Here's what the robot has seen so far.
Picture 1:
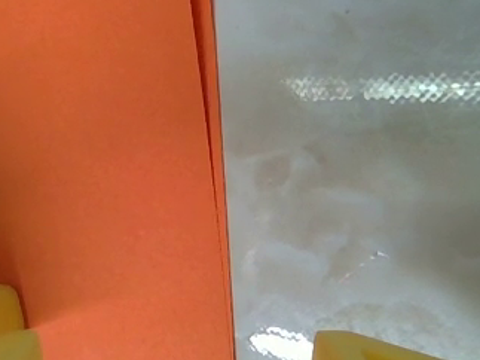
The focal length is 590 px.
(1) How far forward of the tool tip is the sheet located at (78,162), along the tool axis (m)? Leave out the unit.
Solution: 0.063
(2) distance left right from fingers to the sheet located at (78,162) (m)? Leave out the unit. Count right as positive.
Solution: -0.025
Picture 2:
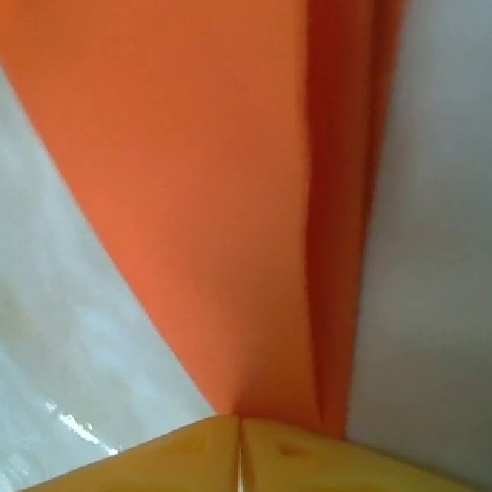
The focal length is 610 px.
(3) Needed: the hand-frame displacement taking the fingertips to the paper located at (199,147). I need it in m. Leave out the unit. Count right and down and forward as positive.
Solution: -0.006, -0.047, +0.003
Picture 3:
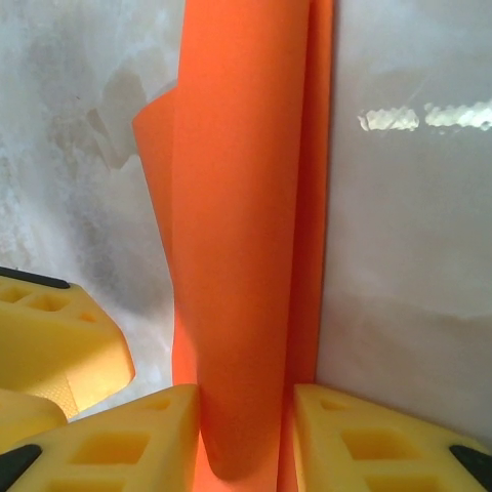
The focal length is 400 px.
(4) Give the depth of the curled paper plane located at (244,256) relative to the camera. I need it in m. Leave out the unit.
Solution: 0.075
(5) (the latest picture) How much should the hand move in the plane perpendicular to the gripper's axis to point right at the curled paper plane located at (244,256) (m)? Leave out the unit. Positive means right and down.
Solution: -0.001, -0.039
